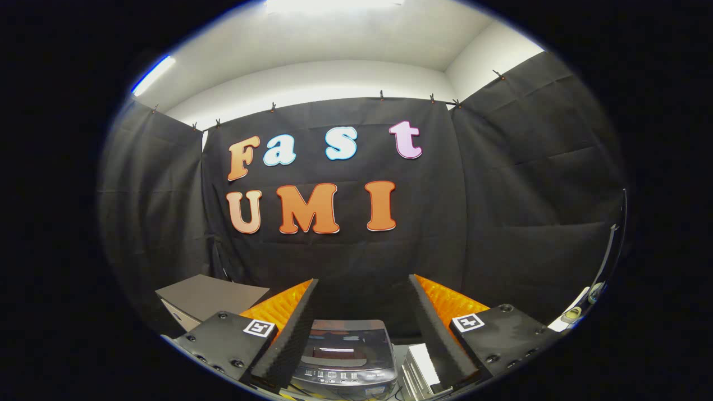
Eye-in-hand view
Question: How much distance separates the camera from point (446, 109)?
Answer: 999 millimetres

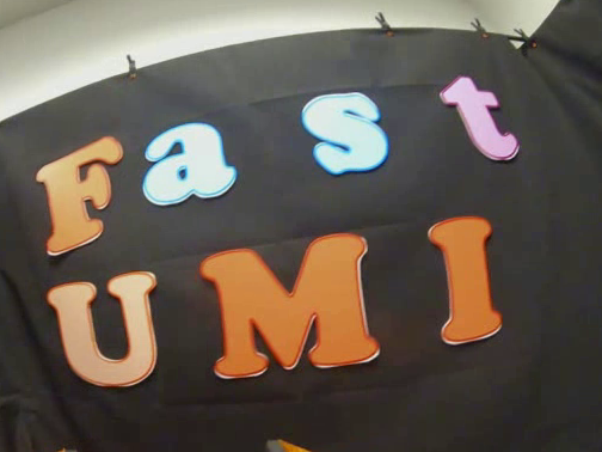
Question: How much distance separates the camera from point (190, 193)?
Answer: 873 millimetres

